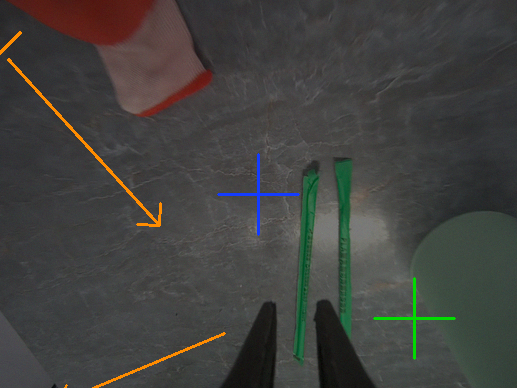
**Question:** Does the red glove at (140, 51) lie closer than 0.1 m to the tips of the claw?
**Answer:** No.

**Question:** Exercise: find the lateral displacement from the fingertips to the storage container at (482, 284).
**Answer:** 0.125 m right.

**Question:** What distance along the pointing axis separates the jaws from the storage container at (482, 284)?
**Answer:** About 0.042 m.

